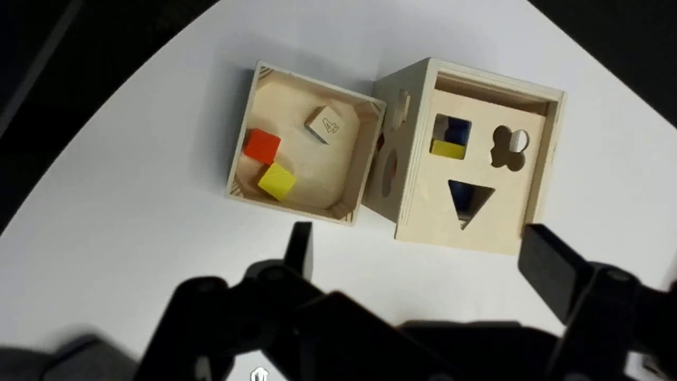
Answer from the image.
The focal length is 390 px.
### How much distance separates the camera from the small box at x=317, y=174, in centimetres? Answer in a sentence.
The depth of the small box at x=317, y=174 is 44.8 centimetres.

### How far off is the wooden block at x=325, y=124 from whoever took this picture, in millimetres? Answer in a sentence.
In camera coordinates, the wooden block at x=325, y=124 has a depth of 412 millimetres.

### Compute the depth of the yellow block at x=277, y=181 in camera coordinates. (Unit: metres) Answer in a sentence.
From where the picture was taken, the yellow block at x=277, y=181 is about 0.410 metres away.

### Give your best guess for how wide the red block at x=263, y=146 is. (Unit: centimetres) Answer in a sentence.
The red block at x=263, y=146 measures 3.2 centimetres across.

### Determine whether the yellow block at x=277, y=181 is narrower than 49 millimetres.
yes

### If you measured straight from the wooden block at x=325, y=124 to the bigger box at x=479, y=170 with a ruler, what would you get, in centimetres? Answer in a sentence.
The wooden block at x=325, y=124 and the bigger box at x=479, y=170 are 16.3 centimetres apart.

